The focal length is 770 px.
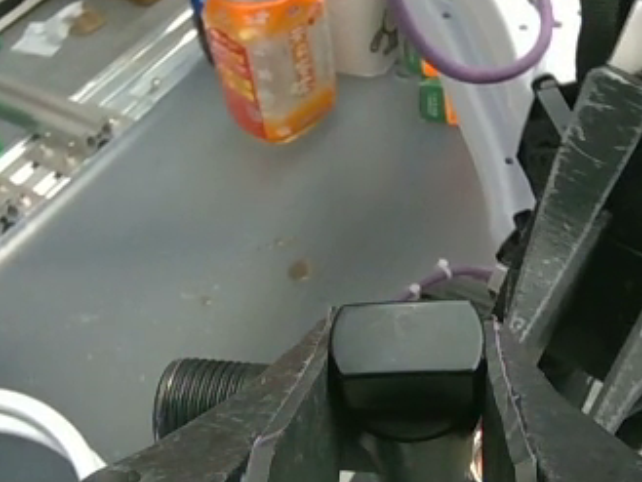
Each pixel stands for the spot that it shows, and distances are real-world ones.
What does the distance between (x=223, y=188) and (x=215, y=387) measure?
57.3 centimetres

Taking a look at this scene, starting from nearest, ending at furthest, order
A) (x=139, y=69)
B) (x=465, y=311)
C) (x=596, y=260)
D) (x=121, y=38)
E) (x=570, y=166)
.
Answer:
(x=465, y=311), (x=570, y=166), (x=596, y=260), (x=139, y=69), (x=121, y=38)

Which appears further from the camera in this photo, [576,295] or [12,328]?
[12,328]

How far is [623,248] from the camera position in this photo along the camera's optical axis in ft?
0.768

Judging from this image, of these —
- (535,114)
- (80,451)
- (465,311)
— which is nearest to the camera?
(465,311)

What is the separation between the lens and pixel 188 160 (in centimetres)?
75.0

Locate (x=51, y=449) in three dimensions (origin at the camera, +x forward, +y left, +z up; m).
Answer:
(0.563, 0.184, -0.145)

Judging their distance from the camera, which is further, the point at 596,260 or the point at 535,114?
the point at 535,114

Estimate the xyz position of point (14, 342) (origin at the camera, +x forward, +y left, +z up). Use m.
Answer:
(0.637, 0.235, -0.079)

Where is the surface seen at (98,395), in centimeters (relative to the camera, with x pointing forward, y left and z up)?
(59.1, 16.0, -11.3)

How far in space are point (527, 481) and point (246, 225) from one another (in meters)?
0.619

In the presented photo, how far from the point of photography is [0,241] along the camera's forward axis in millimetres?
708

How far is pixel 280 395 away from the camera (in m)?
0.108

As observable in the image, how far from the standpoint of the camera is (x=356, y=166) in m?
0.716

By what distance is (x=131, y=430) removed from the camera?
567 millimetres

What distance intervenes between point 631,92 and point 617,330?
80mm

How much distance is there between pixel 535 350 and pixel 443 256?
1.408 ft

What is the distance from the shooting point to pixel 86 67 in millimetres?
2225

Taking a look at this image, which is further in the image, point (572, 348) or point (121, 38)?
point (121, 38)

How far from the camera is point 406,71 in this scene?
2.570ft

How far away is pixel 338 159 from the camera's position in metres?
0.727

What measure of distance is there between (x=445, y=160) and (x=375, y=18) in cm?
15.8

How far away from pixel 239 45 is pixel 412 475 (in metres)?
0.565
